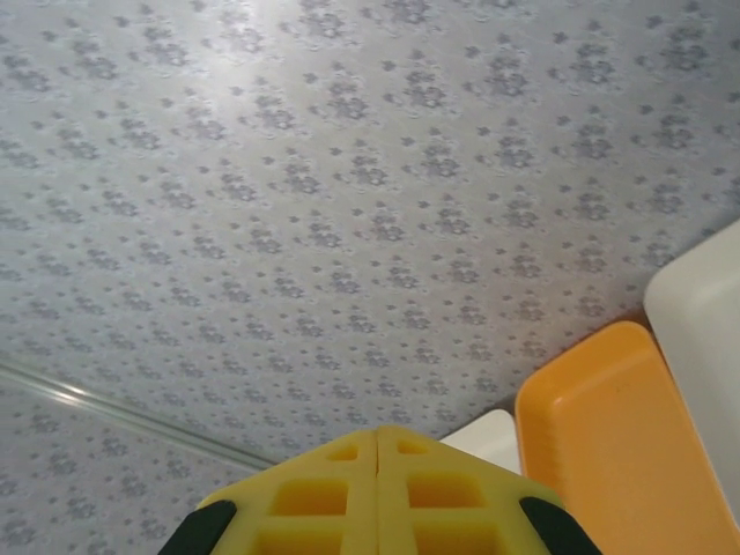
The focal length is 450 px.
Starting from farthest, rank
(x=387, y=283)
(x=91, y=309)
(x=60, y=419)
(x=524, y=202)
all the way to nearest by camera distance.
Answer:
1. (x=60, y=419)
2. (x=91, y=309)
3. (x=387, y=283)
4. (x=524, y=202)

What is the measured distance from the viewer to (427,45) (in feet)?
1.52

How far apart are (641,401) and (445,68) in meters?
0.52

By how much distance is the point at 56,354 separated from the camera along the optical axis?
2.721ft

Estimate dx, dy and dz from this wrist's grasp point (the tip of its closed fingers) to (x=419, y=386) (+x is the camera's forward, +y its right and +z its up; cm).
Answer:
(72.4, 8.5, -16.1)

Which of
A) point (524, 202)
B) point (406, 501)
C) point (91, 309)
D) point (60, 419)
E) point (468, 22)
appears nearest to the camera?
point (406, 501)

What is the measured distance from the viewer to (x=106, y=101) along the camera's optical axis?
0.52 meters

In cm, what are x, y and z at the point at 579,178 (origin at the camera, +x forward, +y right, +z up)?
(54.3, 25.2, 12.0)

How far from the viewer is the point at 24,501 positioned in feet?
2.46

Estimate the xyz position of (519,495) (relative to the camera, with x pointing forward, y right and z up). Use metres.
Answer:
(0.064, 0.021, -0.031)

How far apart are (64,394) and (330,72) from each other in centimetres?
81.5

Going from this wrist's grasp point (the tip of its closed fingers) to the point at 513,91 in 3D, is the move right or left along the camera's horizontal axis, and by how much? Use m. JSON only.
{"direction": "right", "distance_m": 0.153}

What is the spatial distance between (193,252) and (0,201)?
0.27m

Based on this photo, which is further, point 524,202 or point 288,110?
point 524,202

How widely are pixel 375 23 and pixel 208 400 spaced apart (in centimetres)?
73.8

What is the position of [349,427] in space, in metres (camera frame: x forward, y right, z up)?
(0.914, -0.044, -0.302)

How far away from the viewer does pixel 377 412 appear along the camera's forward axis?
0.88m

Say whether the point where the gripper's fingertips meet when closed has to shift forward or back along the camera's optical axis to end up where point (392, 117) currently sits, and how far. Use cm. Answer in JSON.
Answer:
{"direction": "forward", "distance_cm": 41.9}

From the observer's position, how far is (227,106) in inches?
20.41

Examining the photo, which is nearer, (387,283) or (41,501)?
(387,283)

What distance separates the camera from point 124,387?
882 mm

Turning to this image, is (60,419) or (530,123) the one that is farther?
(60,419)

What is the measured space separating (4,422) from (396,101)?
34.57 inches

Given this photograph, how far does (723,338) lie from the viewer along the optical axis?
0.57m

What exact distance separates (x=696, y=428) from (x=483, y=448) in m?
0.42

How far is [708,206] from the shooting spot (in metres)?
0.55

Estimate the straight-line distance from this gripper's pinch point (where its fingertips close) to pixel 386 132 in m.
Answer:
0.48
